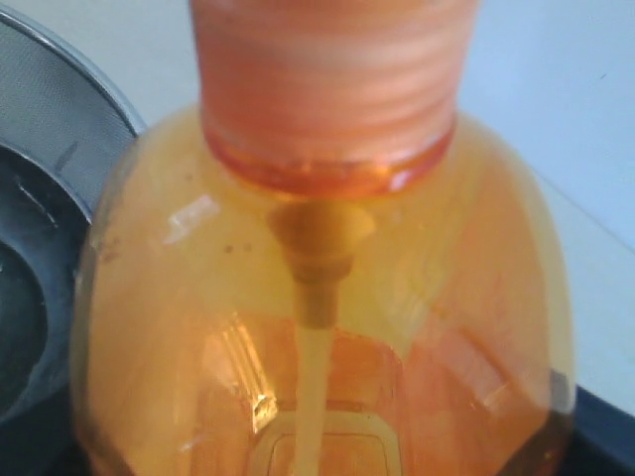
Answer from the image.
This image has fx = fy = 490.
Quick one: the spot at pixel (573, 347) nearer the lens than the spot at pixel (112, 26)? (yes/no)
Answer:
no
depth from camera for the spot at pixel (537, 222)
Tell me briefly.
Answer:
In camera coordinates, the spot at pixel (537, 222) has a depth of 42.3 centimetres.
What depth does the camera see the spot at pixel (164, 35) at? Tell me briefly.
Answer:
The estimated depth of the spot at pixel (164, 35) from the camera is 34.1 centimetres.
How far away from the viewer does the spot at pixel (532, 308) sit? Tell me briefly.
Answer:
The camera sees the spot at pixel (532, 308) at a depth of 37.9 centimetres.
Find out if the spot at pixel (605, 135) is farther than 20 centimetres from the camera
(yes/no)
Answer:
yes
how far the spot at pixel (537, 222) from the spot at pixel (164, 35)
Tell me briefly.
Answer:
The distance from the spot at pixel (537, 222) to the spot at pixel (164, 35) is 33.3 centimetres.
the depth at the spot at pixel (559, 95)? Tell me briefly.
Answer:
The z-distance from the camera to the spot at pixel (559, 95) is 38.6 centimetres.
